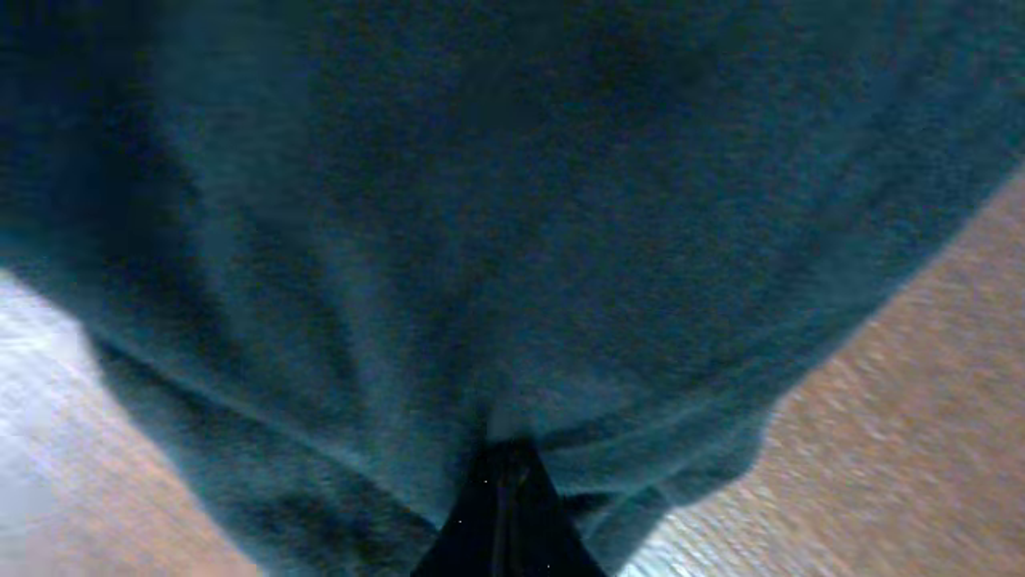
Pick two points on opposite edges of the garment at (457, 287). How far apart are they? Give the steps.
Actual span ≈ 17.5 cm
Opposite edges: (34, 287), (899, 287)
Span in pixels = 899 - 34 = 865 px
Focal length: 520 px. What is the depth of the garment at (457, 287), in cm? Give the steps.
Depth = focal length * actual span / span in pixels = 520 * 17.5 / 865 = 10.5 cm
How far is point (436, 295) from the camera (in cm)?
10.5
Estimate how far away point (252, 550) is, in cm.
10.7
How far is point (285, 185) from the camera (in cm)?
9.9
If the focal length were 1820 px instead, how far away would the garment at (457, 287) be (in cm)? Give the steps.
Depth = focal length * actual span / span in pixels = 1820 * 17.5 / 865 = 36.8 cm
